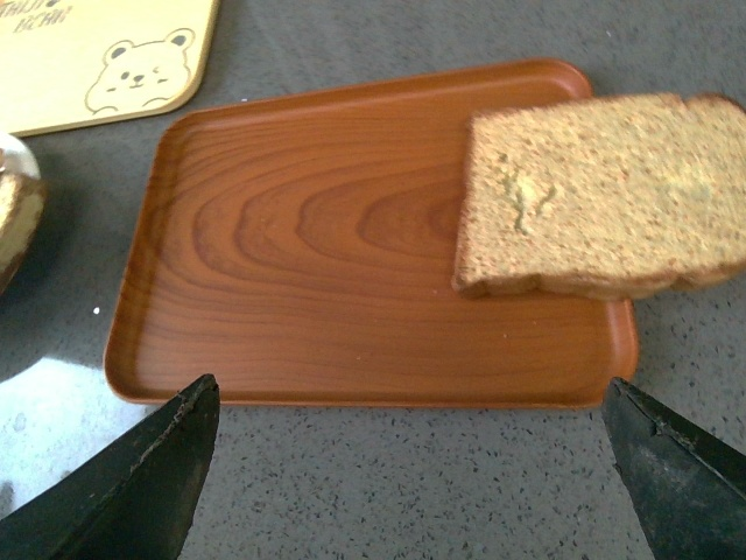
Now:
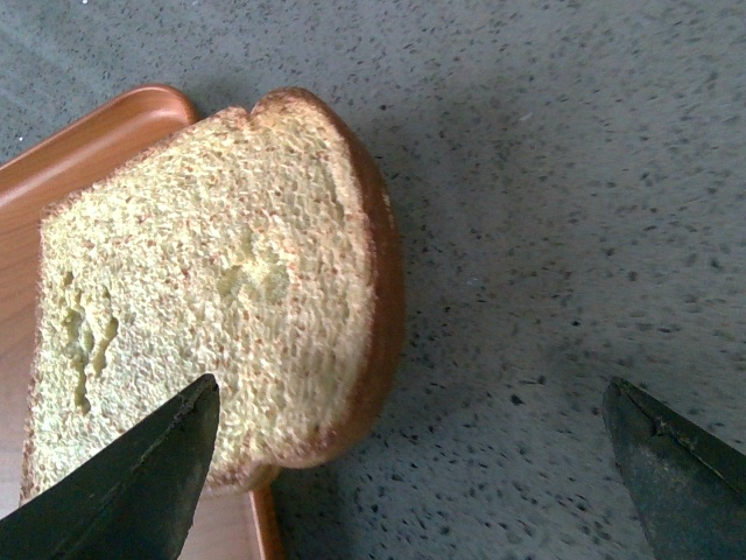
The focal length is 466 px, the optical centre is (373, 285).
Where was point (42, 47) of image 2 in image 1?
[429, 3]
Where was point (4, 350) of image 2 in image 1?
[398, 192]
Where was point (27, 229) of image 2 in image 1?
[420, 121]
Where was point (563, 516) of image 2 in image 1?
out of view
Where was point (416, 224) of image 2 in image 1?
hidden
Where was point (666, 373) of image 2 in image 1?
out of view
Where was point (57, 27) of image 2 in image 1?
out of view
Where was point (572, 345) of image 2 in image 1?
out of view
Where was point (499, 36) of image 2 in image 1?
out of view
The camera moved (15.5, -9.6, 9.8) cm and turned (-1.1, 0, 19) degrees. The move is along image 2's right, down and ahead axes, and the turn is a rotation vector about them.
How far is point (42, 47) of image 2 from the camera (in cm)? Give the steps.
Same point in image 1: (429, 3)
Lens distortion: small
Without the rotation = (429, 3) rotated by (1.1, 0, -19) degrees = (332, -12)
Parallax in x = 332 - 42 = 290 px
Pixels from centre = 332 - 373 = -41 px
Depth = (focal length * move right - pixels from centre * move ahead) / parallax = (466 * 15.5 - (-41) * 9.8) / 290 = (7223 - (-401.8)) / 290 = 7624.8 / 290 = 26.3 cm
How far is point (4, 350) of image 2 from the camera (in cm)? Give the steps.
Same point in image 1: (398, 192)
Lens distortion: small
Without the rotation = (398, 192) rotated by (1.1, 0, -19) degrees = (365, 180)
Parallax in x = 365 - 4 = 361 px
Pixels from centre = 365 - 373 = -8 px
Depth = (focal length * move right - pixels from centre * move ahead) / parallax = (466 * 15.5 - (-8) * 9.8) / 361 = (7223 - (-78.4)) / 361 = 7301.4 / 361 = 20.2 cm
